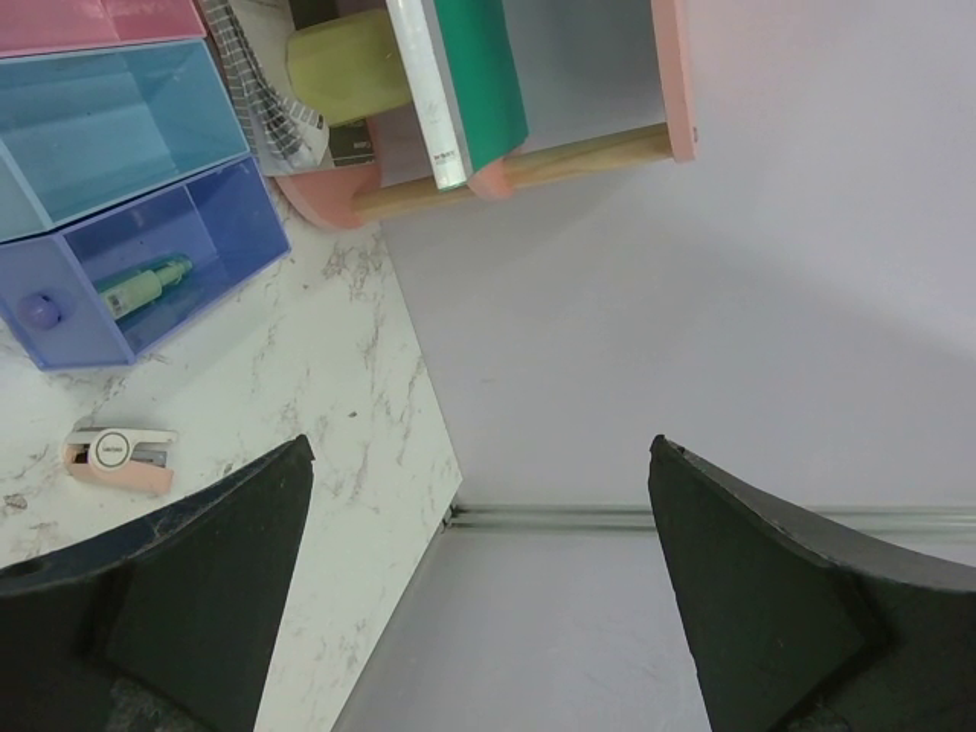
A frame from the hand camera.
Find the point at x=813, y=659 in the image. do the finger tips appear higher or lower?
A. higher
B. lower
A. higher
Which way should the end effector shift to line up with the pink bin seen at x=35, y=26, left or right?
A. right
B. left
B. left
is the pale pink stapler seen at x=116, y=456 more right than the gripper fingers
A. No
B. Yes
A. No
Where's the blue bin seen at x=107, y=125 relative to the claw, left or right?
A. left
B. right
A. left
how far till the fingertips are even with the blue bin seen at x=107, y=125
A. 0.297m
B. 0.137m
A. 0.297m
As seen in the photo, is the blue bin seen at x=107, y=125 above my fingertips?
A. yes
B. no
A. yes
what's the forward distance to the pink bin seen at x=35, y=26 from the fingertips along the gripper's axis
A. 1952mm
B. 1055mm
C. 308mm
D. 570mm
C. 308mm
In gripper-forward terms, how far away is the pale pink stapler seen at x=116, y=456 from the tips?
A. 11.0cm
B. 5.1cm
A. 11.0cm
